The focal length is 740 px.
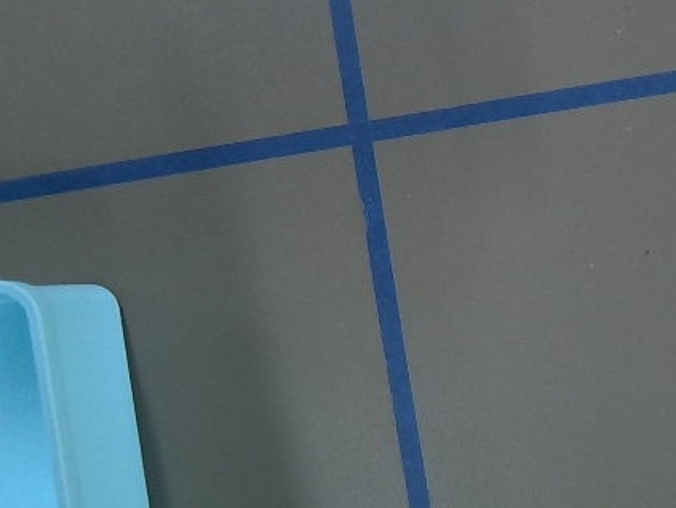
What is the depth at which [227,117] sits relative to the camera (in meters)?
0.355

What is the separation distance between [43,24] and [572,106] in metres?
0.255

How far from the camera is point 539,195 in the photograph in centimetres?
35.0

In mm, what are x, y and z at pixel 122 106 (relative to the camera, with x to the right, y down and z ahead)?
(-103, -71, 356)

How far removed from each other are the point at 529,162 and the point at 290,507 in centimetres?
20.3

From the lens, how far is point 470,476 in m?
0.358

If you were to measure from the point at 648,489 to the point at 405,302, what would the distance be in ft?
0.492

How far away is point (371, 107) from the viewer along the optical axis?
35.2cm

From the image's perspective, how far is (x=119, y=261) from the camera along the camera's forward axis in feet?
1.180

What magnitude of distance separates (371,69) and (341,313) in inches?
4.66

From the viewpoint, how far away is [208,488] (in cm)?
36.3

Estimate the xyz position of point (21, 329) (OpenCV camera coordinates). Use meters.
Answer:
(-0.150, 0.036, 0.360)

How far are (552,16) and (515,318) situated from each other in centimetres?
14.6

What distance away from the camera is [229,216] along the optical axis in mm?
357

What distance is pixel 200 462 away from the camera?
14.27 inches

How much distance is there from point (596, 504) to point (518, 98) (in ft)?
0.659

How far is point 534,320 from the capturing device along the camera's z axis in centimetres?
35.3

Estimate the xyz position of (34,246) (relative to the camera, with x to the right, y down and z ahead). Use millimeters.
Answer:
(-145, -4, 361)
